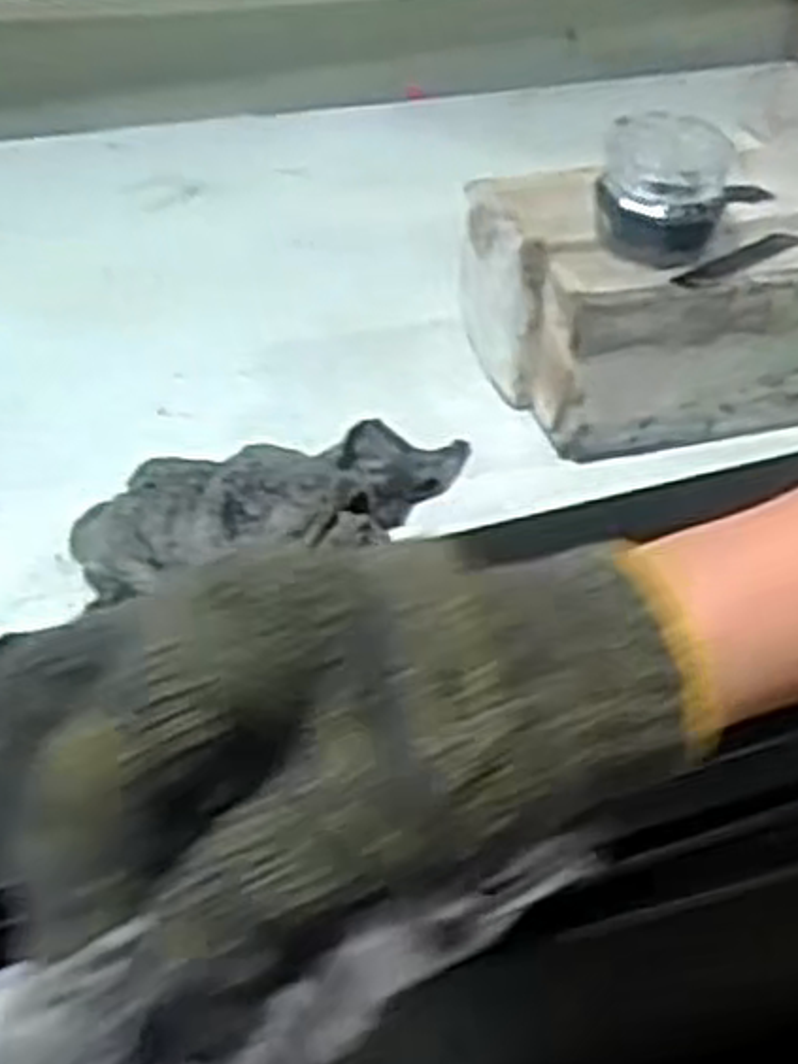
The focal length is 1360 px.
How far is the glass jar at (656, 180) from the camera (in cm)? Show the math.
Opposite edges: (665, 112), (665, 268)
True span: about 8.4 cm
Apparent span = 268 - 112 = 156 px
Depth = focal length * true span / apparent span = 1360 * 8.4 / 156 = 73.2 cm
